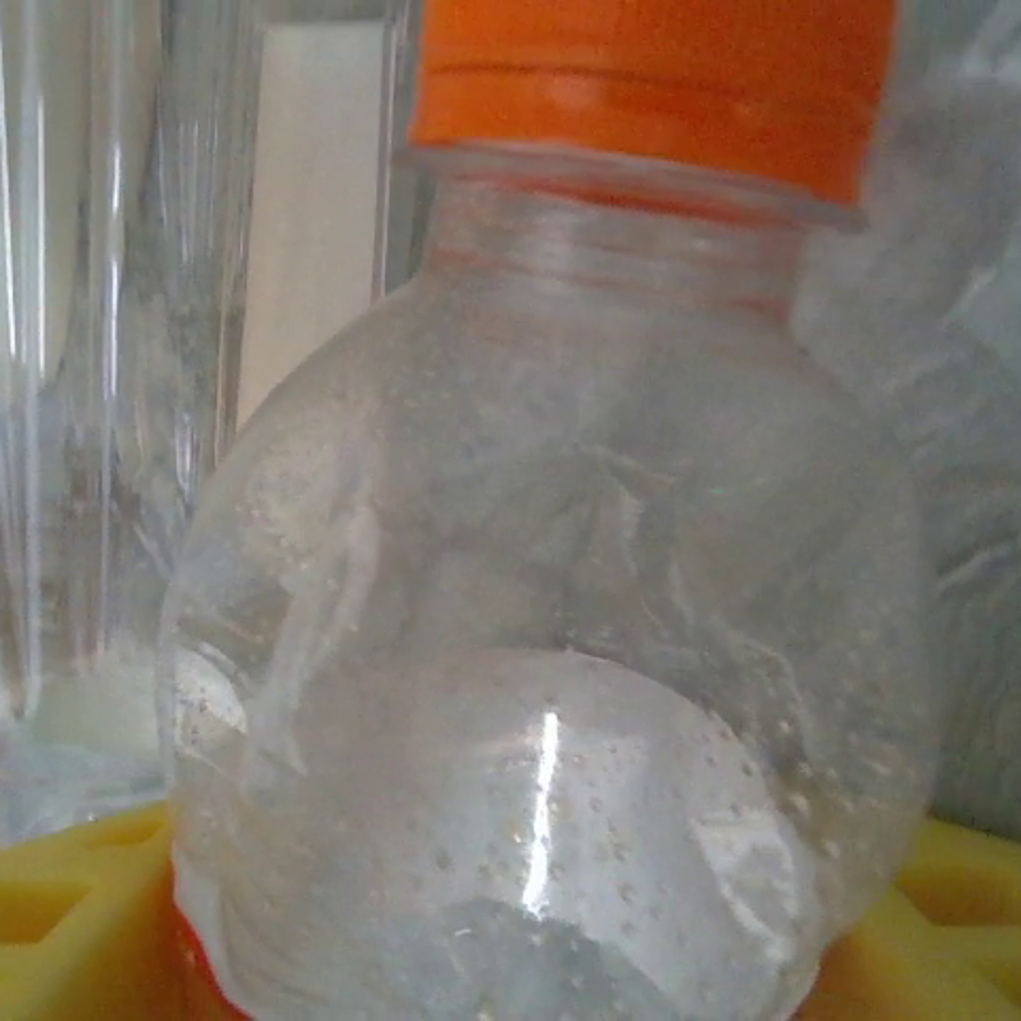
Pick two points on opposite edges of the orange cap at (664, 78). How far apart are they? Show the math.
Actual size ≈ 4.1 cm
Edges: (424, 52), (877, 102)
Apparent size = √((877 − 424)² + (102 − 52)²) = 456 px
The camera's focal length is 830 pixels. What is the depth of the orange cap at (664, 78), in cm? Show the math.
Depth = focal length × actual size / apparent size = 830 × 4.1 / 456 = 7.5 cm
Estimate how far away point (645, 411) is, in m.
0.08
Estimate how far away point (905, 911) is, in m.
0.06
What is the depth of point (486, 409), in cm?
7.8
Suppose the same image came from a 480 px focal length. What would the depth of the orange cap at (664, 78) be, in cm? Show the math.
Depth = focal length × actual size / apparent size = 480 × 4.1 / 456 = 4.3 cm
